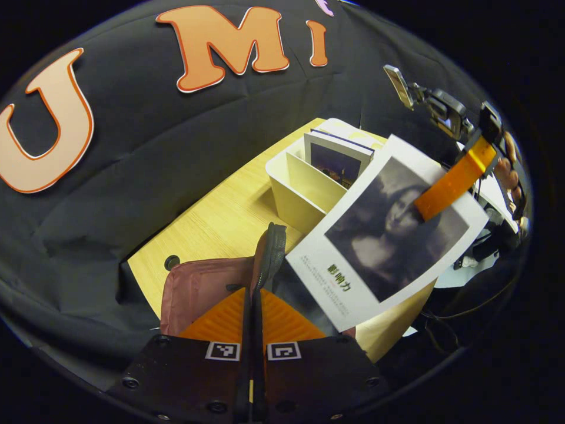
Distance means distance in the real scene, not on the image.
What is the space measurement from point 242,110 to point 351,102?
3.057 feet

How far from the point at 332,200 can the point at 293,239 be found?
0.517ft

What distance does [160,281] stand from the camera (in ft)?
1.41

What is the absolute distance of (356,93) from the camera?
95.5 cm

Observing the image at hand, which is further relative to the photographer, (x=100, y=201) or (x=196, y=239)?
(x=196, y=239)

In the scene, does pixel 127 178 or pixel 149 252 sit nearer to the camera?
pixel 127 178

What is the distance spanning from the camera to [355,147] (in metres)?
0.35

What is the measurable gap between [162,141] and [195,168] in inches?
5.91

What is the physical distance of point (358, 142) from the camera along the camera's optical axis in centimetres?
51.1

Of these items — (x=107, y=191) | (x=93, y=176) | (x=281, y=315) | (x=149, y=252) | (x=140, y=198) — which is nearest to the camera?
(x=281, y=315)

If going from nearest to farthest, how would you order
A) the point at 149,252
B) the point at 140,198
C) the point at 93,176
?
the point at 93,176 → the point at 140,198 → the point at 149,252

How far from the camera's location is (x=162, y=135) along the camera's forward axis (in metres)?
0.32

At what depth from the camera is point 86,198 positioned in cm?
24.2

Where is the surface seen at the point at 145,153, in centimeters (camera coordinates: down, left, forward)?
(-15.1, 29.1, 31.3)

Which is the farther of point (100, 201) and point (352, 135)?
point (352, 135)

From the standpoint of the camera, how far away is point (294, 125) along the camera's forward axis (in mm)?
714

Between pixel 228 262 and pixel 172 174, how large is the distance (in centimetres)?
29.6

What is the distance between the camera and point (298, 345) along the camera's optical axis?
0.07m

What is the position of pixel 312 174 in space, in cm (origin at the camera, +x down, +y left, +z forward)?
(-10.4, -7.5, 44.7)

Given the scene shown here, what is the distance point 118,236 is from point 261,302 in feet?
1.68

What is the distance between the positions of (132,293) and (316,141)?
28.37 inches

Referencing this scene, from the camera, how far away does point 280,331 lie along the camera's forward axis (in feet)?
0.27

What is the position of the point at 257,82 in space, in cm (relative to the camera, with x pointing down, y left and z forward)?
(-40.8, 4.6, 40.3)
